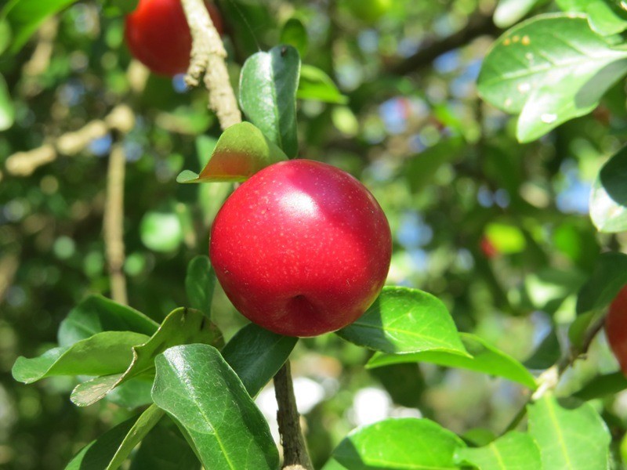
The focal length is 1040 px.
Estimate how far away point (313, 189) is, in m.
0.125
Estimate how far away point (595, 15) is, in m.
0.147
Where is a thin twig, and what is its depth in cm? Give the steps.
Location: (115, 222)
Edge pixels: (115, 144), (118, 302)
Span in the image = sqrt((118 - 115)**2 + (302 - 144)**2) = 158 px
Physical span ~ 3.1 cm
Depth = focal length * physical span / span in the image = 1040 * 3.1 / 158 = 20.4 cm
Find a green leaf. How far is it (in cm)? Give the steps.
Location: (472, 363)
Edge pixels: (376, 353), (528, 370)
Span in the image = sqrt((528 - 376)**2 + (370 - 353)**2) = 153 px
Physical span ~ 2.1 cm
Depth = focal length * physical span / span in the image = 1040 * 2.1 / 153 = 14.3 cm
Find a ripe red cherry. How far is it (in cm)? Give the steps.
Location: (302, 247)
Edge pixels: (211, 233), (388, 262)
Span in the image = sqrt((388 - 211)**2 + (262 - 233)**2) = 179 px
Physical span ~ 2.1 cm
Depth = focal length * physical span / span in the image = 1040 * 2.1 / 179 = 12.2 cm
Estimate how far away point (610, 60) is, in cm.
15.2
